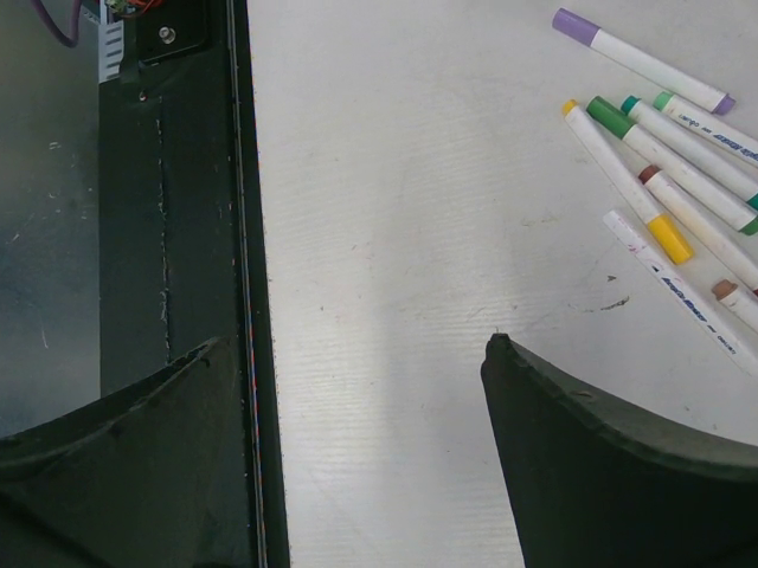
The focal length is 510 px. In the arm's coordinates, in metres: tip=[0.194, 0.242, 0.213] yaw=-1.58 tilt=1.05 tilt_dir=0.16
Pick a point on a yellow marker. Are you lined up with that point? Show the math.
Yellow marker: at (659, 224)
Going straight down, the gripper lands at: (447, 355)
Error right in the picture: about 0.128 m
Error up in the picture: about 0.076 m
Picture right, in the arm's axes = (cos(yaw), sin(yaw)) = (cos(-1.58), sin(-1.58)) = (-0.009, -1.000)
Picture up, in the arm's axes = (-sin(yaw), cos(yaw)) = (1.000, -0.009)
Move = error right * picture right + error up * picture up = 0.128 * (-0.009, -1.000) + 0.076 * (1.000, -0.009) = (0.075, -0.129) m
Target = tip + move = (0.194, 0.242) + (0.075, -0.129) = (0.269, 0.113) m
Distance to move = sqrt(0.075^2 + (-0.129)^2) = 0.149 m
Lined up (within 0.02 m)? 0.149 >= 0.02, so no
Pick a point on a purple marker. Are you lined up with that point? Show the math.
Purple marker: at (572, 24)
Going straight down, the gripper lands at: (447, 355)
Error right in the picture: about 0.089 m
Error up in the picture: about 0.216 m
Picture right, in the arm's axes = (cos(yaw), sin(yaw)) = (cos(-1.58), sin(-1.58)) = (-0.009, -1.000)
Picture up, in the arm's axes = (-sin(yaw), cos(yaw)) = (1.000, -0.009)
Move = error right * picture right + error up * picture up = 0.089 * (-0.009, -1.000) + 0.216 * (1.000, -0.009) = (0.215, -0.091) m
Target = tip + move = (0.194, 0.242) + (0.215, -0.091) = (0.409, 0.151) m
Distance to move = sqrt(0.215^2 + (-0.091)^2) = 0.233 m
Lined up (within 0.02 m)? 0.233 >= 0.02, so no
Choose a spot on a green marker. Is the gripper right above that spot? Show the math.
Green marker: at (728, 207)
Going straight down, the gripper lands at: (447, 355)
Error right in the picture: about 0.165 m
Error up in the picture: about 0.084 m
Picture right, in the arm's axes = (cos(yaw), sin(yaw)) = (cos(-1.58), sin(-1.58)) = (-0.009, -1.000)
Picture up, in the arm's axes = (-sin(yaw), cos(yaw)) = (1.000, -0.009)
Move = error right * picture right + error up * picture up = 0.165 * (-0.009, -1.000) + 0.084 * (1.000, -0.009) = (0.083, -0.166) m
Target = tip + move = (0.194, 0.242) + (0.083, -0.166) = (0.277, 0.076) m
Distance to move = sqrt(0.083^2 + (-0.166)^2) = 0.186 m
Lined up (within 0.02 m)? 0.186 >= 0.02, so no
